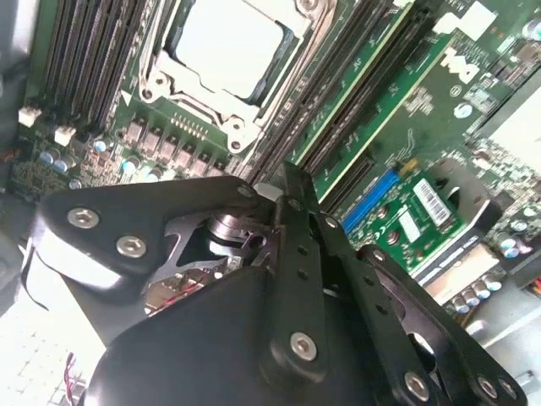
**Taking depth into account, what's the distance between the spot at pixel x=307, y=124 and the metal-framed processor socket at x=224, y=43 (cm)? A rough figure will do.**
6 cm

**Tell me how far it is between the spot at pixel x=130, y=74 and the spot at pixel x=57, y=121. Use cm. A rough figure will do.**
5 cm

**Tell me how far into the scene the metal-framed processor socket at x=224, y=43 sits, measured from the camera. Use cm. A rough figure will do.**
16 cm

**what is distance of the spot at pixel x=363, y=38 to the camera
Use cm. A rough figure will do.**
16 cm

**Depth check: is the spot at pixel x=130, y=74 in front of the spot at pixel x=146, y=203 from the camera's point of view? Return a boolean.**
false

